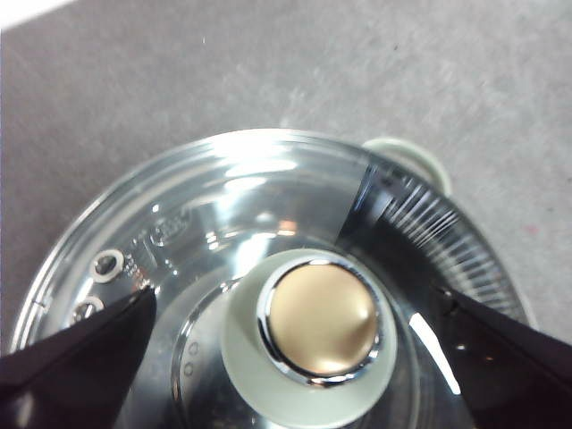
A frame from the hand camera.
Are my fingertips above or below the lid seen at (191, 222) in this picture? below
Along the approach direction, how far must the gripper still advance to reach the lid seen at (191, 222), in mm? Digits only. 106
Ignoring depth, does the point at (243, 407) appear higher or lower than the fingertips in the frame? lower
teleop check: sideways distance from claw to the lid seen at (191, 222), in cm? 5.9 left
